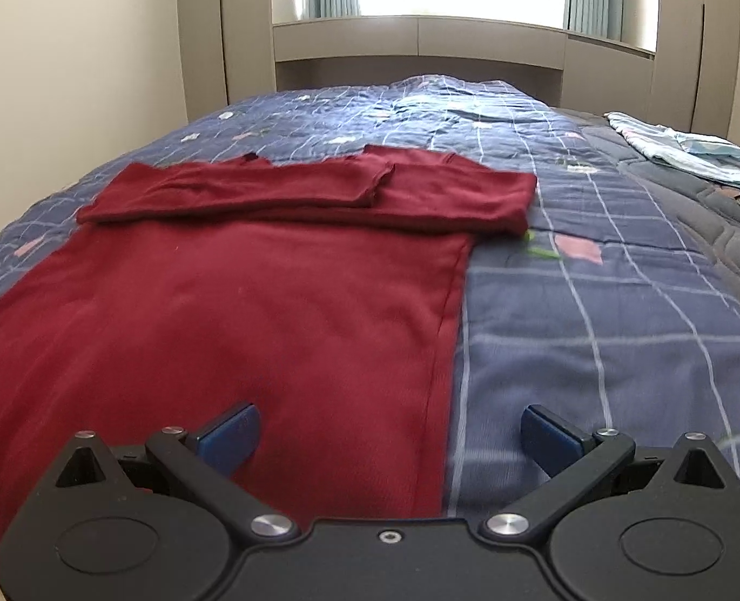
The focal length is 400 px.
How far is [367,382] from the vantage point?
166mm

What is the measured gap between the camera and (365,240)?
28.5 cm

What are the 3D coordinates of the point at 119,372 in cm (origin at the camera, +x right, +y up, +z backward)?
(-12.0, -3.3, -16.3)

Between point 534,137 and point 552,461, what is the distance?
2.017 ft

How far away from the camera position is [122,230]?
1.135ft

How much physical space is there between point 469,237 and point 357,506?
0.667ft

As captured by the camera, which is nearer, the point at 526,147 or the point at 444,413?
the point at 444,413

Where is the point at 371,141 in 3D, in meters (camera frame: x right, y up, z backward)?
(0.001, 0.229, -0.550)

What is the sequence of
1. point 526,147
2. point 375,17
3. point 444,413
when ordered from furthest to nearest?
point 375,17 → point 526,147 → point 444,413

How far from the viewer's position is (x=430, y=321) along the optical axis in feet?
0.680

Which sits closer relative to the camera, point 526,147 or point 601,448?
point 601,448

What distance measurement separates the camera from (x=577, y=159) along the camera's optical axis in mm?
489

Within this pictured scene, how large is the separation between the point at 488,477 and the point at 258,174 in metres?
0.383

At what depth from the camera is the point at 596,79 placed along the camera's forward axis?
56.80 inches

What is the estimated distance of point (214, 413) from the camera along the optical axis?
0.148m

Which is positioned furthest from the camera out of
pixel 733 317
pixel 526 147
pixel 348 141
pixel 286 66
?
pixel 286 66

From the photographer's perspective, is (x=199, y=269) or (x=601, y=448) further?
(x=199, y=269)

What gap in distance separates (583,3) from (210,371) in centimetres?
248.4

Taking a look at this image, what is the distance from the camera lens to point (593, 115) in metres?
1.116

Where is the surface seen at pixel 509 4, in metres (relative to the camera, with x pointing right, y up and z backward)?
(0.752, 1.680, -1.720)

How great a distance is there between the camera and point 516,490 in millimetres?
124

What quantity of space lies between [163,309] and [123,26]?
1.889 metres

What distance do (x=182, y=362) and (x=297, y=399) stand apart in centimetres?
6.1
